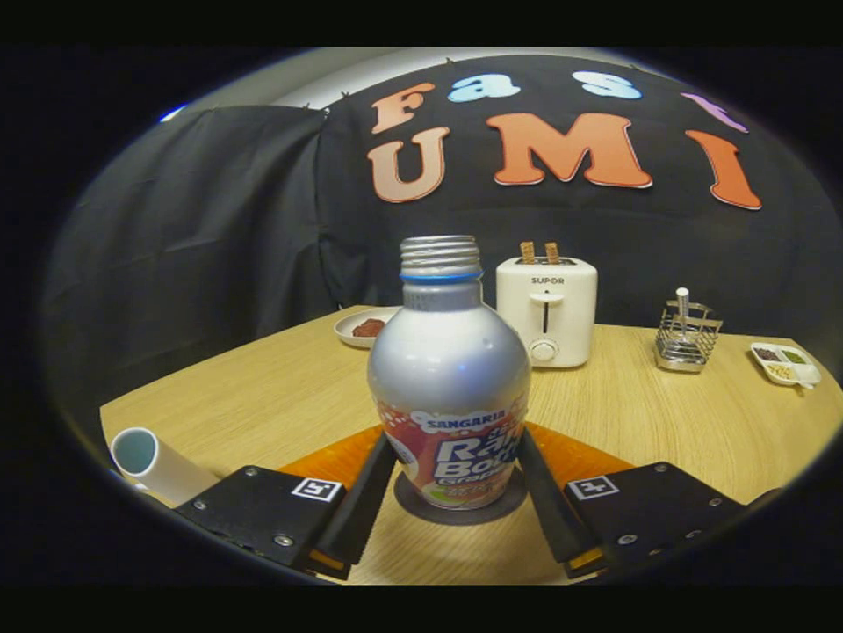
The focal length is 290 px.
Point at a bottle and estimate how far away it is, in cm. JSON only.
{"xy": [448, 378], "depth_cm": 9.2}
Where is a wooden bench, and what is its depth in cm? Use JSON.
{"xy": [669, 422], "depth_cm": 21.8}
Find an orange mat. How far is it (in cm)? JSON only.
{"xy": [581, 457], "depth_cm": 9.9}
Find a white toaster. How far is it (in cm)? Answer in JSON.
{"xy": [546, 309], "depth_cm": 33.7}
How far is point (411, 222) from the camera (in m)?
0.780
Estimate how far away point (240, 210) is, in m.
0.639
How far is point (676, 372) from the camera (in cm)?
30.4
